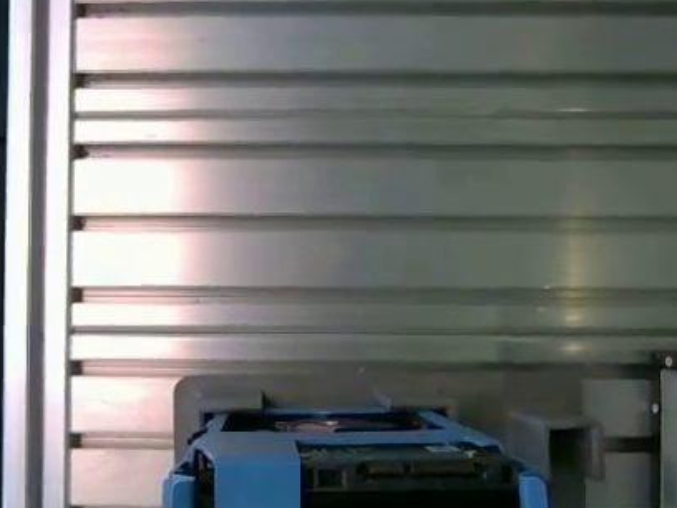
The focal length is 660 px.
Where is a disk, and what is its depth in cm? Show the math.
Pixel: (355, 475)
Edge pixels: (168, 475), (543, 475)
Span in the image = 543 - 168 = 375 px
Real span ≈ 11.3 cm
Distance = focal length * real span / span in the image = 660 * 11.3 / 375 = 19.9 cm
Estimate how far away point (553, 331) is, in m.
0.36
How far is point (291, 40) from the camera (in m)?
0.36
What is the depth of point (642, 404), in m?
0.35
